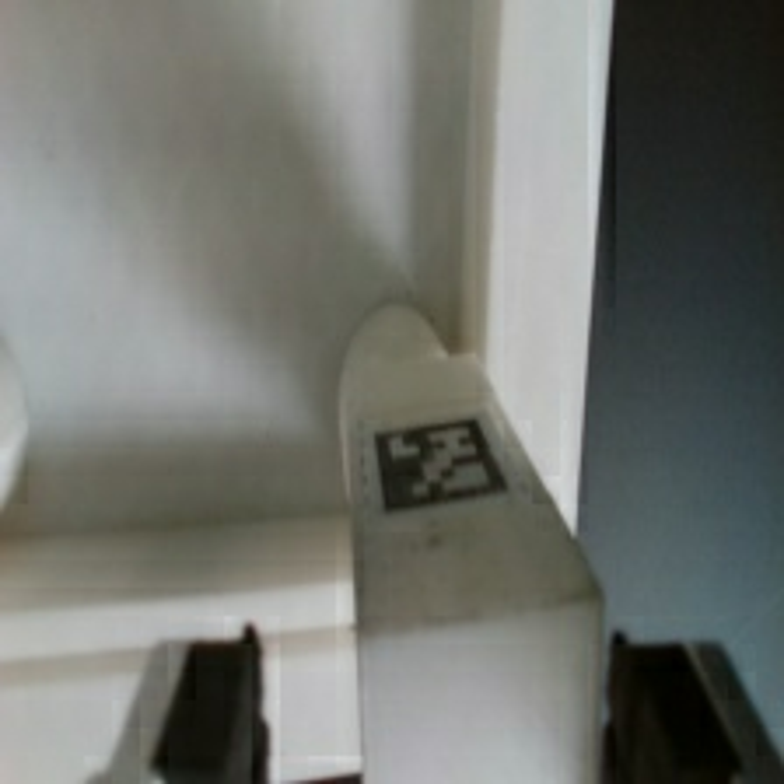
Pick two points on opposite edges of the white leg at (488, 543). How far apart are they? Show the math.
Real size ≈ 3.0 cm
Edge pixels: (355, 553), (572, 538)
Apparent size = √((572 − 355)² + (553 − 538)²) = 218 px
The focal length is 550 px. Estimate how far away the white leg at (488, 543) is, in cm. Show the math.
Depth = focal length × real size / apparent size = 550 × 3.0 / 218 = 7.6 cm
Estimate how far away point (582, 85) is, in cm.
12.9
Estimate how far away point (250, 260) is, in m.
0.148
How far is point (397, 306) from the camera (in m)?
0.155
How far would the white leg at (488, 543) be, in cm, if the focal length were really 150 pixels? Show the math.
Depth = focal length × real size / apparent size = 150 × 3.0 / 218 = 2.1 cm
